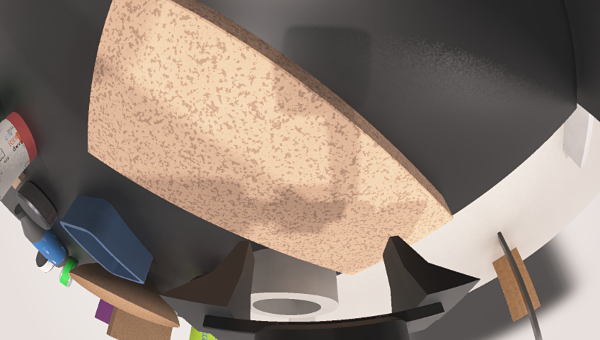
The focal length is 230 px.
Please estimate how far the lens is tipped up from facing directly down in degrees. 41
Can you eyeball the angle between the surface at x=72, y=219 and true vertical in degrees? 0
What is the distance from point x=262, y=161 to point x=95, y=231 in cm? 20.2
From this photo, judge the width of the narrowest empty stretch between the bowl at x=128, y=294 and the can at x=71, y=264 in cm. 11.2
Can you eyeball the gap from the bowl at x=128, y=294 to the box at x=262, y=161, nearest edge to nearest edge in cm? 25.0
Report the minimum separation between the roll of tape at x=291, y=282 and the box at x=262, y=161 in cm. 1.6
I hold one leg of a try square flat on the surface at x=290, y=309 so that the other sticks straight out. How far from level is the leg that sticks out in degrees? 0
